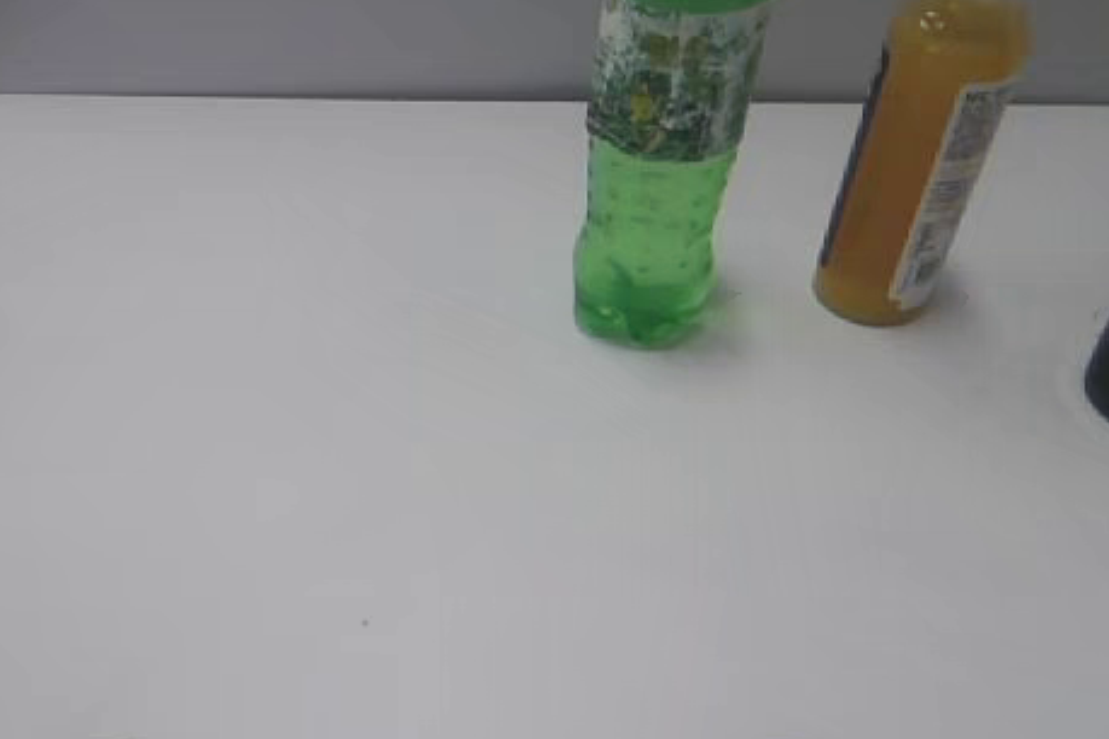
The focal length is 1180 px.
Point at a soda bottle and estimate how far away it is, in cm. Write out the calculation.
Position in the image: (677, 51)
Opposite edges: (590, 138), (730, 167)
Size in the image = sqrt((730 - 590)^2 + (167 - 138)^2) = 143 px
True size: about 5.1 cm
Depth = focal length * true size / size in the image = 1180 * 5.1 / 143 = 42.1 cm
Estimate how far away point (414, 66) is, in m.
0.623
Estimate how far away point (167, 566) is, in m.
0.404
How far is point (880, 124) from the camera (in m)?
0.443
